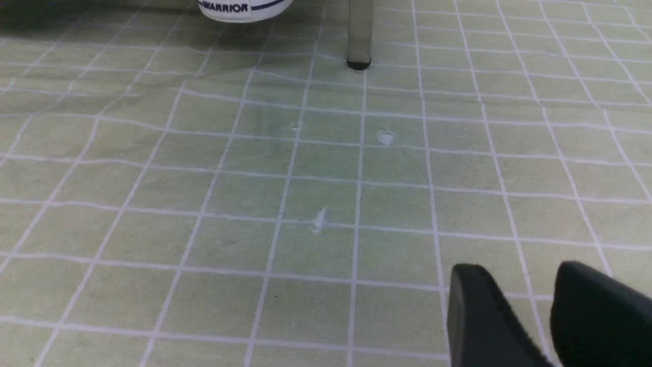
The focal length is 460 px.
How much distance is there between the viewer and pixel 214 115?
14.20 inches

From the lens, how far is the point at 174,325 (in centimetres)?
23.7

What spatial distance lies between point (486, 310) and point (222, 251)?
201 millimetres

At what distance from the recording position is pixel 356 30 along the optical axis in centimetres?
38.3

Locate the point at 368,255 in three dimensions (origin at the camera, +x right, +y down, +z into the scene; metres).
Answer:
(0.025, 0.040, 0.269)

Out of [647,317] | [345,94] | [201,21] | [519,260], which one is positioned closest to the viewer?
[647,317]

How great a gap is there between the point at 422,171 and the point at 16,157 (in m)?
0.283

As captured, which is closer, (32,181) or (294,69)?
(32,181)

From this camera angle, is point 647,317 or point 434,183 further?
point 434,183

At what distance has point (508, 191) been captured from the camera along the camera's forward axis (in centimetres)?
30.6

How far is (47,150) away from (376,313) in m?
0.257

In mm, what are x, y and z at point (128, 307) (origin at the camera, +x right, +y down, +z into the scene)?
(-104, 63, 244)

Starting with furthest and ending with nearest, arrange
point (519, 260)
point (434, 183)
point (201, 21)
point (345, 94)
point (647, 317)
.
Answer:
point (201, 21) > point (345, 94) > point (434, 183) > point (519, 260) > point (647, 317)

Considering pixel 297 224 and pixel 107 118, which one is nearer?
pixel 297 224

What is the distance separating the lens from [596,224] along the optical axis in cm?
28.6

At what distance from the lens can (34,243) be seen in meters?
0.272

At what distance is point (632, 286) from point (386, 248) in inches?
5.35

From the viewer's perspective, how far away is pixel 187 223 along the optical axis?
0.285 m

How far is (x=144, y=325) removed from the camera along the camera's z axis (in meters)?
0.237

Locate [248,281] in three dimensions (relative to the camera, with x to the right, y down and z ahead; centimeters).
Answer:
(-4.3, 5.2, 25.6)

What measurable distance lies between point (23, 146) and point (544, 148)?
37.6 centimetres

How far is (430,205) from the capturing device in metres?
0.297

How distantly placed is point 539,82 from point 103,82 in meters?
0.371
